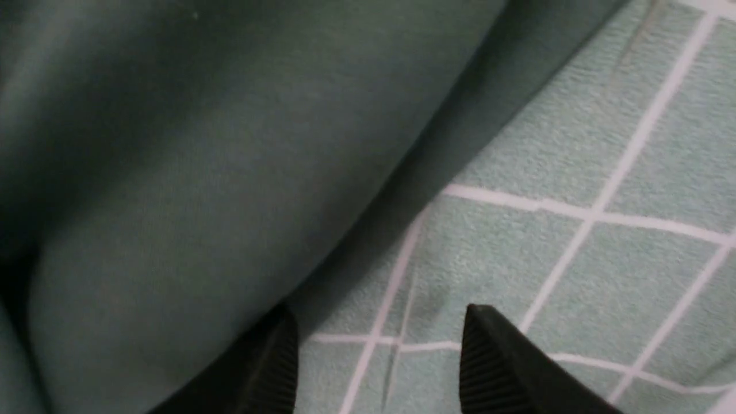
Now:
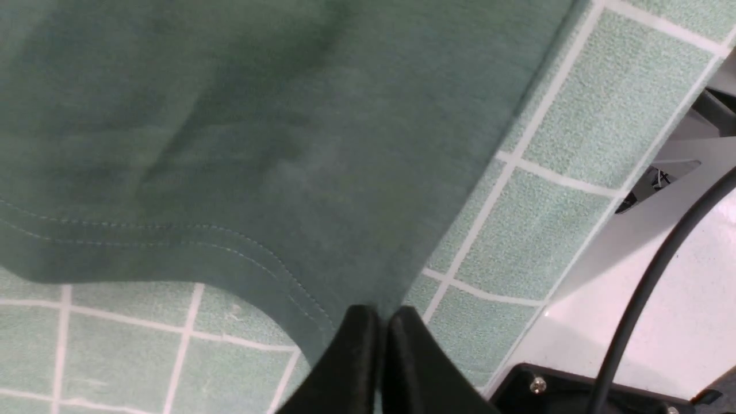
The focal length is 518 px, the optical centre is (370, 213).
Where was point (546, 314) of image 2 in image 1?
out of view
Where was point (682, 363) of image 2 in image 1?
out of view
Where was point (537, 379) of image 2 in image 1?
out of view
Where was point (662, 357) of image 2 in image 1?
out of view
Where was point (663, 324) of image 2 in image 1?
out of view
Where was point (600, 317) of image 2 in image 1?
out of view
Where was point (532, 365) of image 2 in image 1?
out of view
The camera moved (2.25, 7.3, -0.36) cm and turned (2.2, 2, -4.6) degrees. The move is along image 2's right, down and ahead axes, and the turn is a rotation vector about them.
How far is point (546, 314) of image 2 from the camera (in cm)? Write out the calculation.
Same point in image 1: out of view, so can't triangulate
Estimated depth ≈ 20.1 cm
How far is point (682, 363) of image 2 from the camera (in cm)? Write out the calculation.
Same point in image 1: out of view, so can't triangulate
Estimated depth ≈ 21.7 cm
